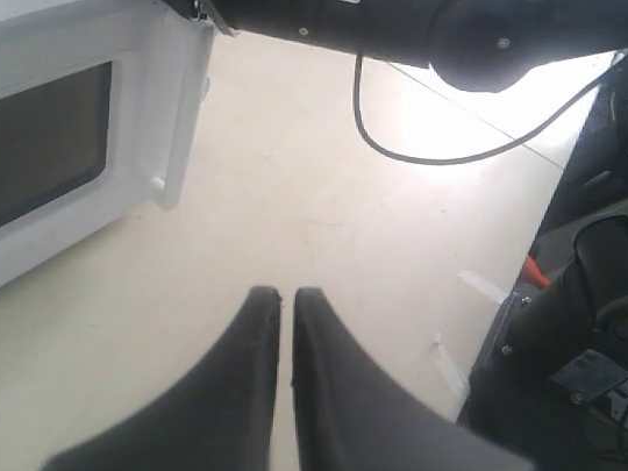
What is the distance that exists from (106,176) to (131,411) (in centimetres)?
19.2

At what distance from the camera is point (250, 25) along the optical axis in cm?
37.4

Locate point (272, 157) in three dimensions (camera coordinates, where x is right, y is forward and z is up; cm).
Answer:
(-4.9, 67.4, 9.3)

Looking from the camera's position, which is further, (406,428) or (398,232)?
(398,232)

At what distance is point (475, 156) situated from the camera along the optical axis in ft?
2.532

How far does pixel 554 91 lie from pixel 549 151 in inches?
6.78

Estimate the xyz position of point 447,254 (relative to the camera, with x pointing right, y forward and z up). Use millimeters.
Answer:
(149, 648, -20)

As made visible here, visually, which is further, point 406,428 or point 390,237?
point 390,237

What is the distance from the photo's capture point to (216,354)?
84 millimetres

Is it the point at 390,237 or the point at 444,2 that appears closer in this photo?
the point at 444,2

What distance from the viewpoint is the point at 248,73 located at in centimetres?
77.4

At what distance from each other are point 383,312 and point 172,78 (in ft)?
0.980

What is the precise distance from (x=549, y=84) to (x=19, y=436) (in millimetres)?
903

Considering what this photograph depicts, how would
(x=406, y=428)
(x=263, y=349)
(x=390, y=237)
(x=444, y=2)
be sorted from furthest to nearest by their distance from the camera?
(x=390, y=237) > (x=444, y=2) > (x=263, y=349) > (x=406, y=428)

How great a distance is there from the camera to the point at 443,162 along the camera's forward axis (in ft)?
2.457

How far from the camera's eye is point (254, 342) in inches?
3.50

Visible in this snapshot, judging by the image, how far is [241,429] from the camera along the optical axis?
64 mm

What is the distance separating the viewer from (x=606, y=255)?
18.76 inches

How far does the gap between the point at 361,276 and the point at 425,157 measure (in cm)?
23.5

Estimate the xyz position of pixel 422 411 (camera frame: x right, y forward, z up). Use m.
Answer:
(0.013, 0.069, -0.020)

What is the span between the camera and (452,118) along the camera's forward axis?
827 millimetres

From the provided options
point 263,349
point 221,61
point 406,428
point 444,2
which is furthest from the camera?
point 221,61

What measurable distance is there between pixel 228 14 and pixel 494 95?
0.628 meters
